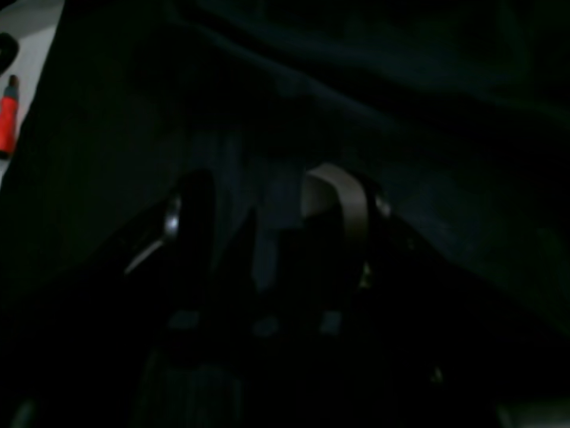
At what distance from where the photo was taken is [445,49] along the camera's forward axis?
0.680 ft

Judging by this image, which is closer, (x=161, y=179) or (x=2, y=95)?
(x=161, y=179)

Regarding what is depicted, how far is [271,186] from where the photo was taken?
0.675 ft

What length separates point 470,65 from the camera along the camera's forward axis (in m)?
0.20

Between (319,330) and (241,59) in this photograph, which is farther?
(241,59)

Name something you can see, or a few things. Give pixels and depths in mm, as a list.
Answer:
- red-handled screwdriver (3, 125): 330 mm

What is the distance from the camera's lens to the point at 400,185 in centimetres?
18.0

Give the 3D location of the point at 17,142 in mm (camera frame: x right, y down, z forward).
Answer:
(-281, -75, 328)

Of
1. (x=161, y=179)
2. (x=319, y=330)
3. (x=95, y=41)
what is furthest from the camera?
(x=95, y=41)

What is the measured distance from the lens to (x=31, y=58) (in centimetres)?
39.1

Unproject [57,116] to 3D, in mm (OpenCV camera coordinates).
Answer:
(-234, -101, 324)

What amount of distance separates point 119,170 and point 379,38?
0.22 meters

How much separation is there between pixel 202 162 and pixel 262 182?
0.178 feet

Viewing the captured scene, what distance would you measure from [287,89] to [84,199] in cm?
18.6

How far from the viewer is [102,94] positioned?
0.31 metres

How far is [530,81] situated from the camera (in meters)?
0.18

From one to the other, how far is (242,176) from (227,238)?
1.74 inches

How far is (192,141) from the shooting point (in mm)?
246
